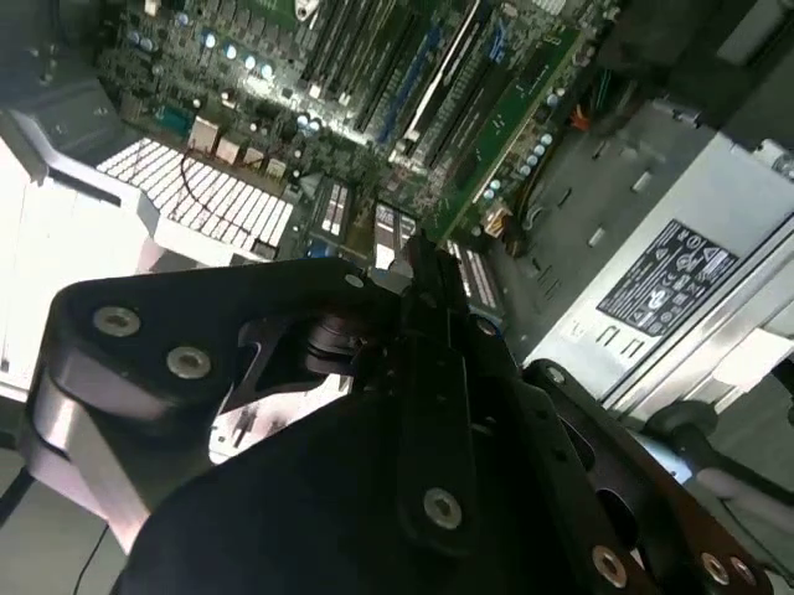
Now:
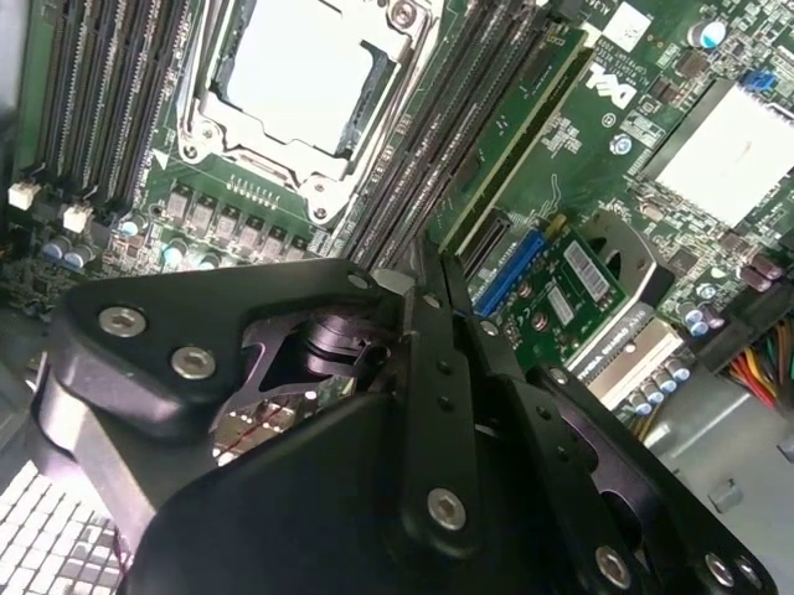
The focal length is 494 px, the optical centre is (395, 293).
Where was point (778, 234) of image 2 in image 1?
[594, 28]
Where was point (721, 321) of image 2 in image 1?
[564, 91]
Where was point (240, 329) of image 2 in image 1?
on the gripper
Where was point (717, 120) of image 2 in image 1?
out of view
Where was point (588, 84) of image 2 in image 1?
out of view
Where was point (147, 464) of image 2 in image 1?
on the gripper
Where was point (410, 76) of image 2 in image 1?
out of view
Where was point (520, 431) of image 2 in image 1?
on the gripper
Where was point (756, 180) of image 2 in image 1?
out of view
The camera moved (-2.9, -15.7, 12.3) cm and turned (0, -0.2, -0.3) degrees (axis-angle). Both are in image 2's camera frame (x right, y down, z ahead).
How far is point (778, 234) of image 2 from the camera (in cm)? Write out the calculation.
Same point in image 1: (594, 28)
Lens distortion: small
Corrected for the turn = (594, 28) rotated by (0, 0.2, 0.3) degrees = (597, 29)
Disparity in y = 29 - 234 = -205 px
Pixels from centre = 29 - 293 = -264 px
Depth = (focal length · move down - pixels from centre · move ahead) / disparity = (494 · (-15.7) - (-264) · 12.3) / (-205) = (-7755.8 - (-3247.2)) / (-205) = -4508.6 / (-205) = 22.0 cm
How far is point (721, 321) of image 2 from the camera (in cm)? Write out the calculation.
Same point in image 1: (564, 91)
Lens distortion: small
Corrected for the turn = (564, 91) rotated by (0, 0.2, 0.3) degrees = (567, 92)
Disparity in y = 92 - 321 = -229 px
Pixels from centre = 92 - 293 = -201 px
Depth = (focal length · move down - pixels from centre · move ahead) / disparity = (494 · (-15.7) - (-201) · 12.3) / (-229) = (-7755.8 - (-2472.3)) / (-229) = -5283.5 / (-229) = 23.1 cm
